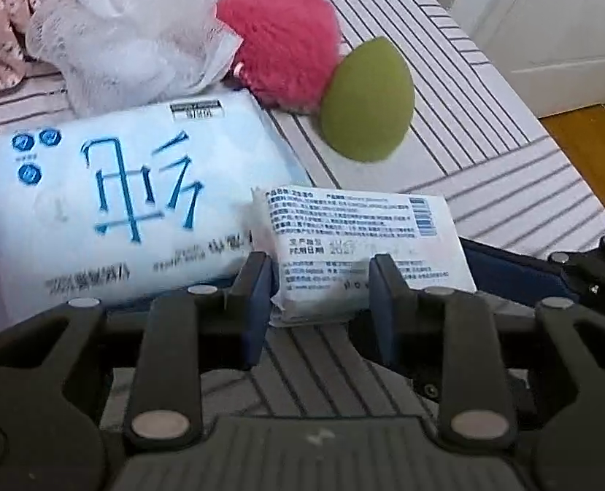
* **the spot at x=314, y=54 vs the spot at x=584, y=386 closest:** spot at x=584, y=386
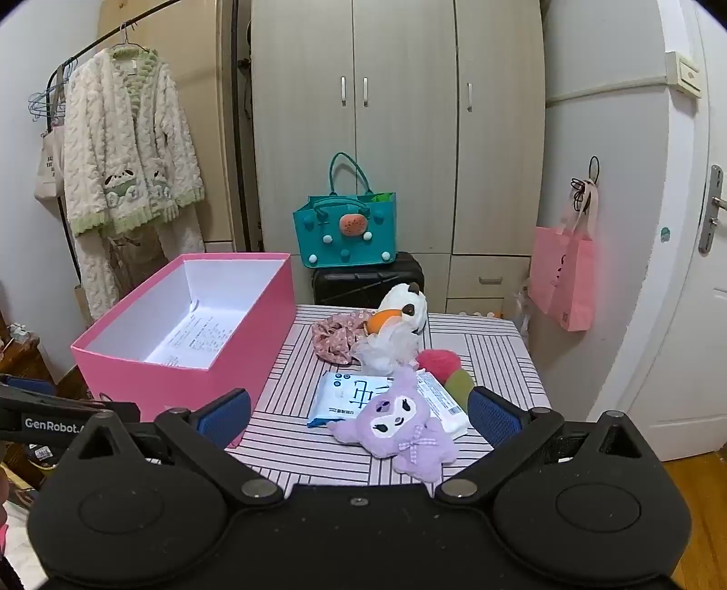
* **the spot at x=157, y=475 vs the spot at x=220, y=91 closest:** spot at x=157, y=475
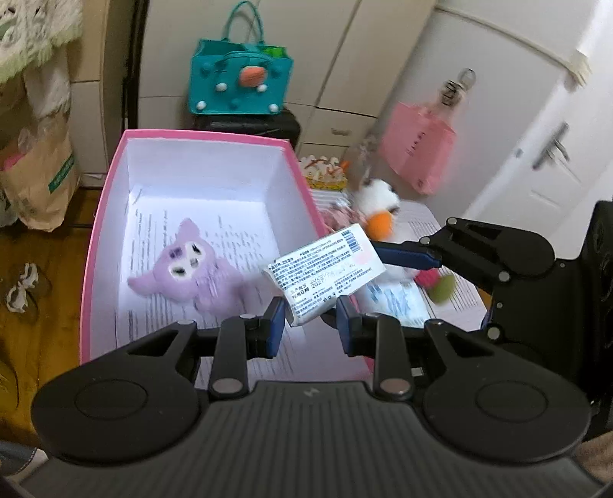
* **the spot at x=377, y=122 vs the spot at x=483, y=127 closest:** spot at x=483, y=127
